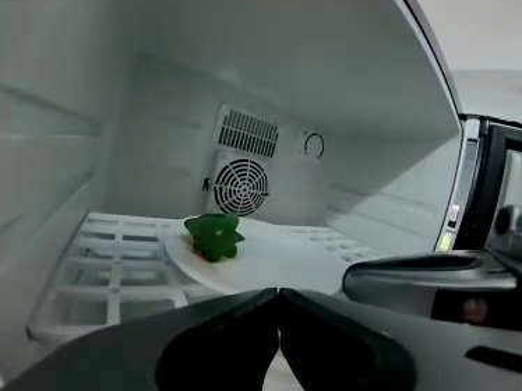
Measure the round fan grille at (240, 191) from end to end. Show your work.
True size: about 7.6 cm
Opposite edges: (240, 159), (240, 215)
Size in pixels = 215 - 159 = 56 px
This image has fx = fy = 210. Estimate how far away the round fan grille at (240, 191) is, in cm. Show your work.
Depth = focal length * true size / size in pixels = 210 * 7.6 / 56 = 28.5 cm
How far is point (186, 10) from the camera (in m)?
0.122
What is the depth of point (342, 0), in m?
0.096
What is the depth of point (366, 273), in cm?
12.9
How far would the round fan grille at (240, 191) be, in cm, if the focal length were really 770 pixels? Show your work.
Depth = focal length * true size / size in pixels = 770 * 7.6 / 56 = 104.5 cm
